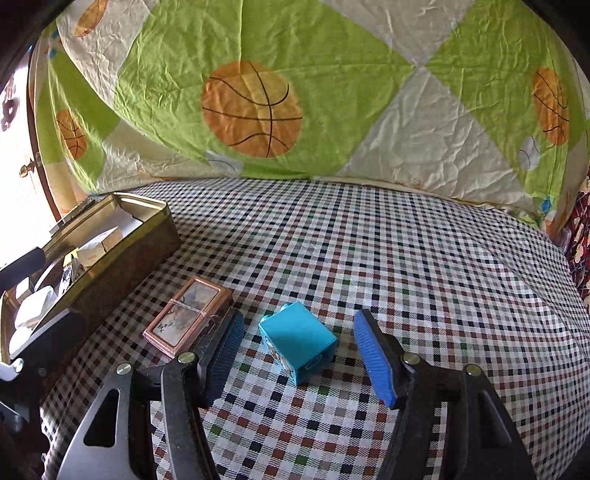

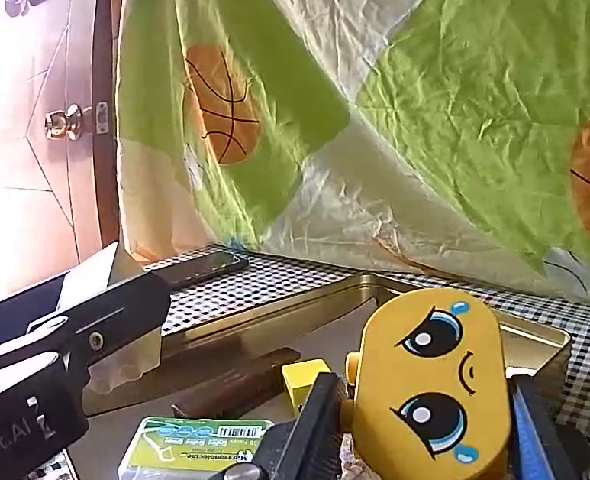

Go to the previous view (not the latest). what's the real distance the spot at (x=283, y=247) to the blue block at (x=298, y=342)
13.0 centimeters
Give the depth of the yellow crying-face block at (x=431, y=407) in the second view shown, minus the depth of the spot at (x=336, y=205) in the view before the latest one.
-19.9 centimeters
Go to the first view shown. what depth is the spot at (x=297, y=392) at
12.5 centimeters
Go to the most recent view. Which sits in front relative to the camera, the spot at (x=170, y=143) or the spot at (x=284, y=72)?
The spot at (x=284, y=72)
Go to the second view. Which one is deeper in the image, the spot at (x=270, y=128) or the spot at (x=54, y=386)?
The spot at (x=270, y=128)
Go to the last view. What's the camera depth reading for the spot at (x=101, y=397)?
27.9 centimeters
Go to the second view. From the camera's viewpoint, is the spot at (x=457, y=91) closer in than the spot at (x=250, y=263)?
Yes
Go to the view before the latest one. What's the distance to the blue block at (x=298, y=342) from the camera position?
12.1 centimeters
